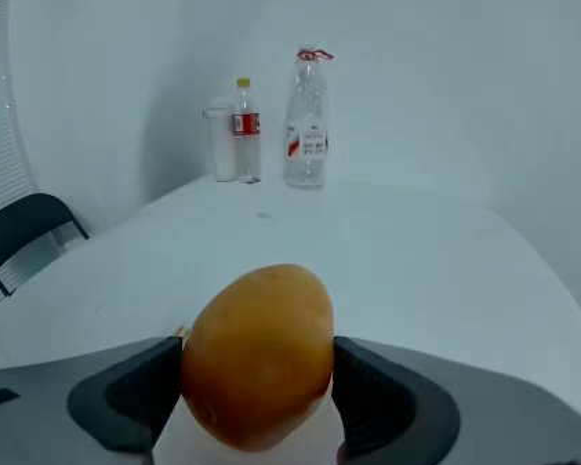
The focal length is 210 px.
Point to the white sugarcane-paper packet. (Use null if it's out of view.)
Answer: null
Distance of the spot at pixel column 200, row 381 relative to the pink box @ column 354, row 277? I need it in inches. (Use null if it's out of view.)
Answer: null
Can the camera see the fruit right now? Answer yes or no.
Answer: Yes.
